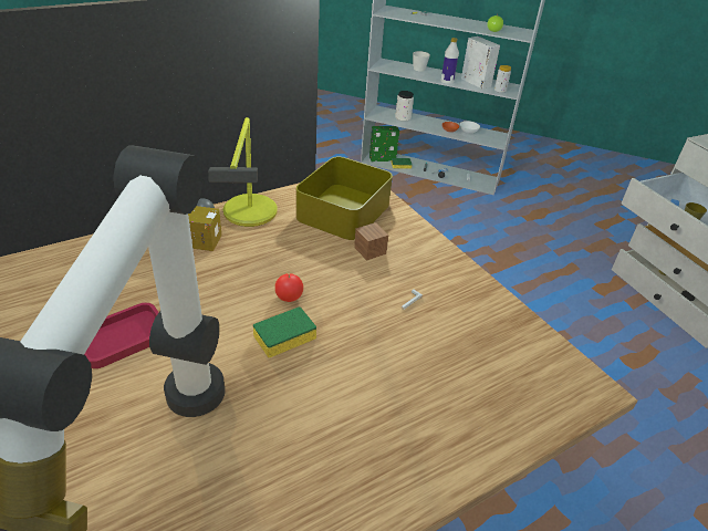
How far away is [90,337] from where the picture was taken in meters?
0.605

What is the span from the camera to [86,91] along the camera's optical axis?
1470 mm

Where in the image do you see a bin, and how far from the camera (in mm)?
(344, 191), 1572 mm

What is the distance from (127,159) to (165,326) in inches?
11.15

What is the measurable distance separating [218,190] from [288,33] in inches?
21.07

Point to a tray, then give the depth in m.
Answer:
(122, 335), 1.108 m

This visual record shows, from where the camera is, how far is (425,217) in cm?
295.5

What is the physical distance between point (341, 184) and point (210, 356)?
2.602 ft

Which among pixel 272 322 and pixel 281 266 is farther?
pixel 281 266

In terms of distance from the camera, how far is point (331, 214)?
1.382 metres

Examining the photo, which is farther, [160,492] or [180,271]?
[160,492]

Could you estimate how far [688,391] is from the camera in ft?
7.026

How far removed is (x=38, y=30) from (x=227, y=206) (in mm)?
593

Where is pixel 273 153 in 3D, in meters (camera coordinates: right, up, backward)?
(-0.266, 0.372, -1.880)

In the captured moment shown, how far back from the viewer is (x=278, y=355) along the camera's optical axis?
1096 mm

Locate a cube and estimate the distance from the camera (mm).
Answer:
(371, 241), 1314 mm

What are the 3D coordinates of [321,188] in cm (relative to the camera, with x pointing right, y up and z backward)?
(-8.9, 20.9, -154.3)

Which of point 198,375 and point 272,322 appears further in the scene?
point 272,322

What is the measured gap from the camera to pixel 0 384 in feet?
1.742

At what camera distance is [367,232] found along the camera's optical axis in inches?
52.53

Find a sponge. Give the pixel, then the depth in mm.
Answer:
[284,332], 1098 mm
